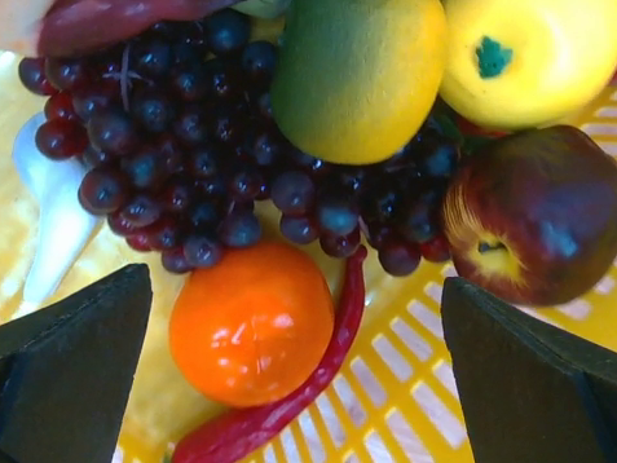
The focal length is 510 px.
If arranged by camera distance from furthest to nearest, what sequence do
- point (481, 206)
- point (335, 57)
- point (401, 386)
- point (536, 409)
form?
point (401, 386), point (481, 206), point (335, 57), point (536, 409)

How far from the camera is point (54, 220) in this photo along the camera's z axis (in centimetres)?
22.2

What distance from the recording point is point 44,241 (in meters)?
0.23

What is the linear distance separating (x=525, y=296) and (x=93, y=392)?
6.47 inches

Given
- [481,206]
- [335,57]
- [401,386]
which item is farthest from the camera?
[401,386]

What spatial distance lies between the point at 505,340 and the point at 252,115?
164 mm

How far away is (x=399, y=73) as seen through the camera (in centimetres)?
16.3

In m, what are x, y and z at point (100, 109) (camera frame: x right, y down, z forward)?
(-0.081, -0.048, 0.193)

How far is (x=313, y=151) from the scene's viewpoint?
19.0 cm

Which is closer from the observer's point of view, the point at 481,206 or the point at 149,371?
the point at 481,206

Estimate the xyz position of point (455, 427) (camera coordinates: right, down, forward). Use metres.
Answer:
(0.063, 0.084, 0.218)

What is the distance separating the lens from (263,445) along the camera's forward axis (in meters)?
0.29

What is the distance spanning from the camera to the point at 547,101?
7.71 inches

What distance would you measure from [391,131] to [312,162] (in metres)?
0.06

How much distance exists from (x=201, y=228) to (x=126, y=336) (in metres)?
0.11

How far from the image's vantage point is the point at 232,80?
22.8 centimetres

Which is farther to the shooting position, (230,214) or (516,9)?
(230,214)

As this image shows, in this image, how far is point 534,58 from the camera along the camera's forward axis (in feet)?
0.61

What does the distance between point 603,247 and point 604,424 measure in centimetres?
13.9

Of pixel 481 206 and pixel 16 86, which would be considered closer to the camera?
pixel 481 206

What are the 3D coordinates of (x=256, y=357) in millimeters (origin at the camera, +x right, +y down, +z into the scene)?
(-24, 58, 235)

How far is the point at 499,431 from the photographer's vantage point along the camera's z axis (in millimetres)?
106

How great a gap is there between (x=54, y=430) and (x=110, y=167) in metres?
0.13
